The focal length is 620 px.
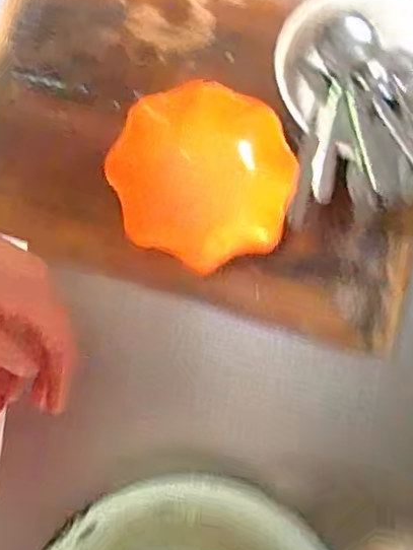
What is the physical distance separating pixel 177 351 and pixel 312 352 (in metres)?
0.15

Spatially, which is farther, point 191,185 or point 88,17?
point 88,17

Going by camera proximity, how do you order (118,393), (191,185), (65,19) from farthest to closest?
1. (118,393)
2. (65,19)
3. (191,185)

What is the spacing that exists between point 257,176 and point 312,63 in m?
0.12

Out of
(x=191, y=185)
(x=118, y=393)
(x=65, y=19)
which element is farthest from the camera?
(x=118, y=393)

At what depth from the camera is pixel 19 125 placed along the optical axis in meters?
0.53

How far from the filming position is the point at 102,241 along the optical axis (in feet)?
1.75

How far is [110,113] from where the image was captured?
53.7 cm

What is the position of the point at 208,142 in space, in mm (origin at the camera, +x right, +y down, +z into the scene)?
(1, -110, 503)

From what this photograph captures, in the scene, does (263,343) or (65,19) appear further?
(263,343)

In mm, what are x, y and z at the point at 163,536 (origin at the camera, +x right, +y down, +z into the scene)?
(-37, 214, 548)

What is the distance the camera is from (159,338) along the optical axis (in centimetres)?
72.3

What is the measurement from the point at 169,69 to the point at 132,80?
36 millimetres

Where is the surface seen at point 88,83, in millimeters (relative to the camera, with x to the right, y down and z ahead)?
(-108, -176, 544)

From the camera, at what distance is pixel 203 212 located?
19.74 inches

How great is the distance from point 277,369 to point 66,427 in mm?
243

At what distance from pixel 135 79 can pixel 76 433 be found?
0.39m

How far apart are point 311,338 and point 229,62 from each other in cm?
25.4

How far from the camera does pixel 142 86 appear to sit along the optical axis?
54.5 centimetres

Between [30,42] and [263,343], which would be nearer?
[30,42]

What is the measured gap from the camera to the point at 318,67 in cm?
52.5

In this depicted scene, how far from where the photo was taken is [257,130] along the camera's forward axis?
0.50 m

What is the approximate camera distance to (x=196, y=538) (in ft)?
1.80
